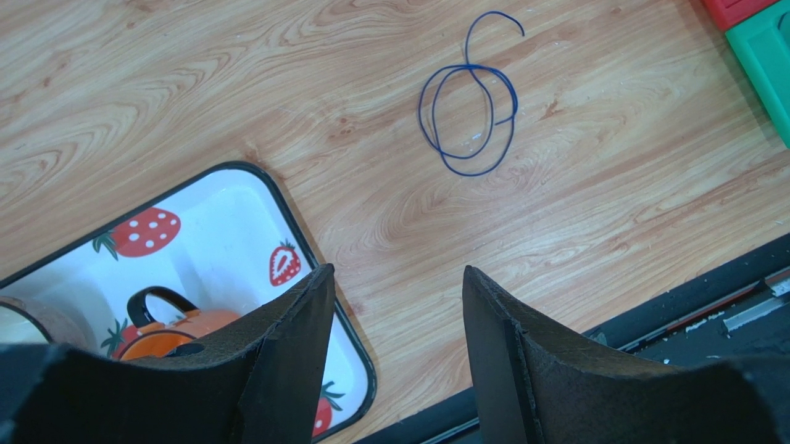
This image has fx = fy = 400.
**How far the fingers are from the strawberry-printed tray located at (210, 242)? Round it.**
0.29 m

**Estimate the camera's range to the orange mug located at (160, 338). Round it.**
0.29 m

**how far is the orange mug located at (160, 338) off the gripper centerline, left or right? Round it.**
left by 0.18 m

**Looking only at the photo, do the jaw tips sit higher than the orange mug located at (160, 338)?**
yes

